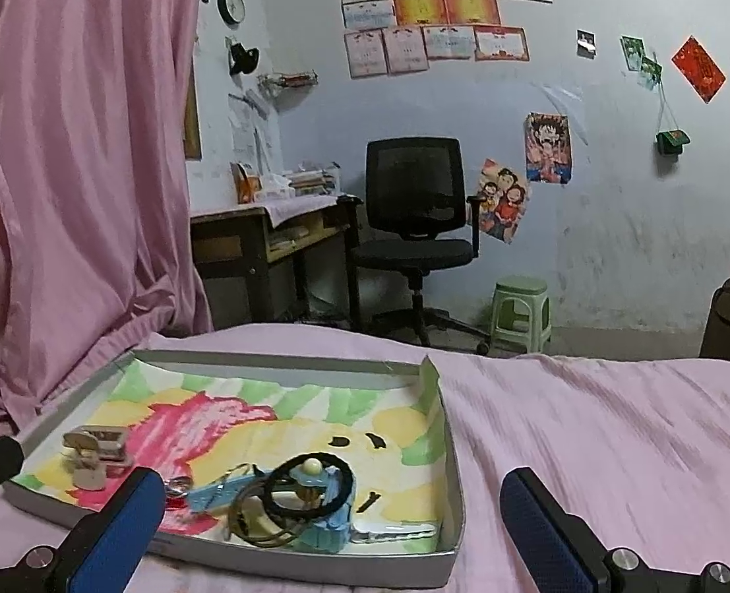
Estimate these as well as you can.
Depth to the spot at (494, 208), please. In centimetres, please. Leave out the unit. 198
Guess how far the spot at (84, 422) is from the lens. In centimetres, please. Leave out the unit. 32
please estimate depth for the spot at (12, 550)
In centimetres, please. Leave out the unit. 16
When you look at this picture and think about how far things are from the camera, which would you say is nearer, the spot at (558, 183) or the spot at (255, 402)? spot at (255, 402)
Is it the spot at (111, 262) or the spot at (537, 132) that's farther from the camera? spot at (537, 132)
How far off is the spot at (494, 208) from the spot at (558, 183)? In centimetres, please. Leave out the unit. 38
